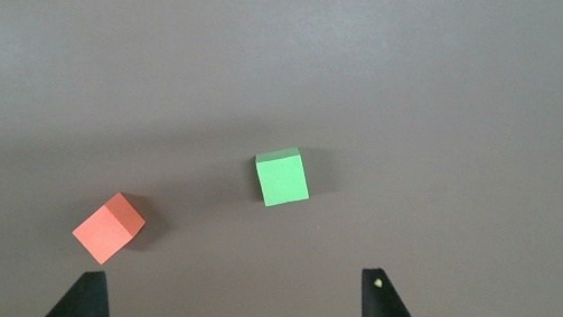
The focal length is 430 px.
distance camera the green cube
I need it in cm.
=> Its depth is about 56 cm.
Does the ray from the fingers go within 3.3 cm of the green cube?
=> No.
